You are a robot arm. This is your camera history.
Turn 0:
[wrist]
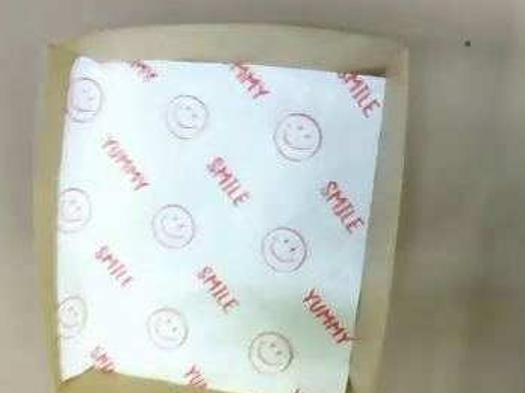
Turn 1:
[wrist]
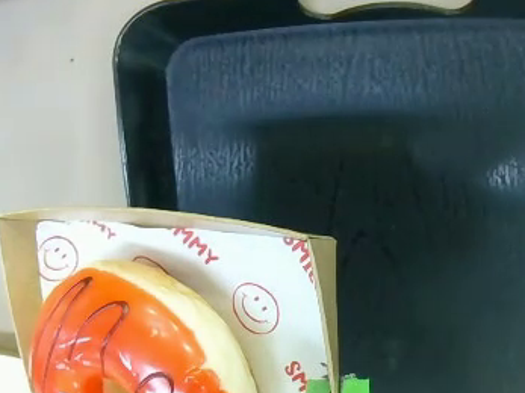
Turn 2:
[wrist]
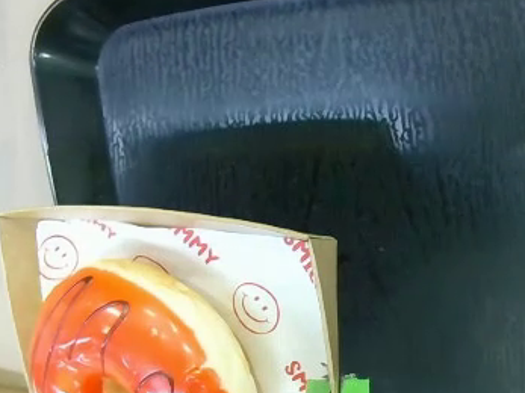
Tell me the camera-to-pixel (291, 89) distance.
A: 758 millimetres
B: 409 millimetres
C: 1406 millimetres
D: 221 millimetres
D
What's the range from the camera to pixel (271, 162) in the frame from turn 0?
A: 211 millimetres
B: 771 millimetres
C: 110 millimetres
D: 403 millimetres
A
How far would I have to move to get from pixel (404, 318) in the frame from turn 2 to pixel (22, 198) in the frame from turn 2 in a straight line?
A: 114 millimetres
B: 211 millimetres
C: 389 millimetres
B
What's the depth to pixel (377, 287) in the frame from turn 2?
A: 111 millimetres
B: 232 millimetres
B
